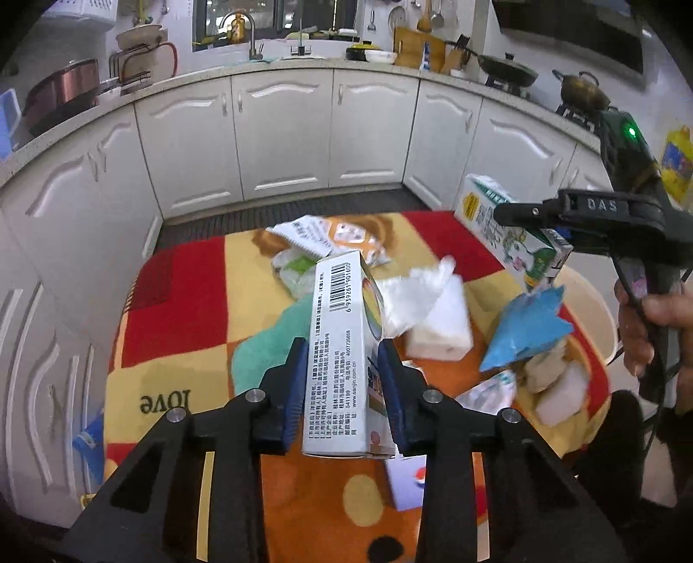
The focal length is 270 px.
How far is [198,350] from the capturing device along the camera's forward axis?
0.22 m

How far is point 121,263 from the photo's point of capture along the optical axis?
25.83 inches

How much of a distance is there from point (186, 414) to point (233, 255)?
0.27m

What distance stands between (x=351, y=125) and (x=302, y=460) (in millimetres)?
1346

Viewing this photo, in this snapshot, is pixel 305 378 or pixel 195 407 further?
pixel 195 407

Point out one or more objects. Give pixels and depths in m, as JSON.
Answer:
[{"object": "worktop", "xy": [173, 312], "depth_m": 0.246}, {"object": "white box", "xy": [340, 360], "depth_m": 0.104}, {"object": "white block", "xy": [442, 329], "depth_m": 0.217}, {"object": "printed snack bag", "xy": [329, 236], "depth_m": 0.293}, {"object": "blue wrapper", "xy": [526, 327], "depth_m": 0.186}, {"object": "cabinets", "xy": [282, 134], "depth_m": 1.082}]

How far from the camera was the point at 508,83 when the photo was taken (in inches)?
31.66

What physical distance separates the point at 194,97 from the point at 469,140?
46.35 inches

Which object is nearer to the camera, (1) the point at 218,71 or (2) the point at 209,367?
(2) the point at 209,367

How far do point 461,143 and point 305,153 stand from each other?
0.74m

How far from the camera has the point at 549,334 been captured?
0.17m

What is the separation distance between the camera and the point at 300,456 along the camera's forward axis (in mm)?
166

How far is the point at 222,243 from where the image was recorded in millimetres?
325

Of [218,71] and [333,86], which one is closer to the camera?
[218,71]

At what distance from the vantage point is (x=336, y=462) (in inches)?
6.48

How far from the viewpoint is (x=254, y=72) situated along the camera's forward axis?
81.3 cm

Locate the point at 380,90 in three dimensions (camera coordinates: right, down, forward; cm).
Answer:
(18.1, -94.1, 104.4)

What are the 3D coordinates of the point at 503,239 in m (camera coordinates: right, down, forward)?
(0.133, -0.036, 0.192)
